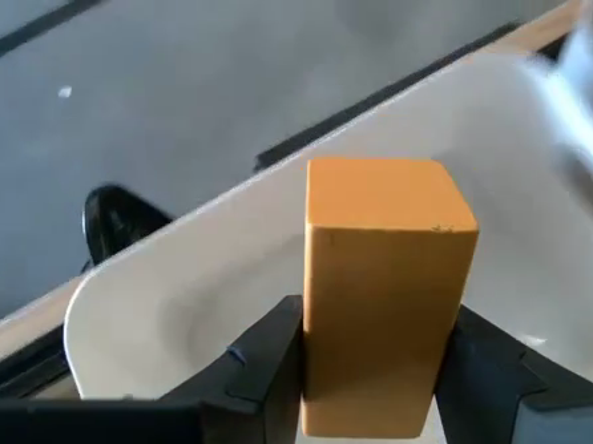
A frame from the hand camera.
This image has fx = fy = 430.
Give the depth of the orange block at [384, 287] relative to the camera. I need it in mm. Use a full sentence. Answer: The orange block at [384, 287] appears at a camera distance of 77 mm.
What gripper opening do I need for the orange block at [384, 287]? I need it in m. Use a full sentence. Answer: To grasp the orange block at [384, 287], the gripper must open about 0.029 m.
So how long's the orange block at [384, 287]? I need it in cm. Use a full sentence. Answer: In the real world, the longest dimension of the orange block at [384, 287] is about 6.3 cm.
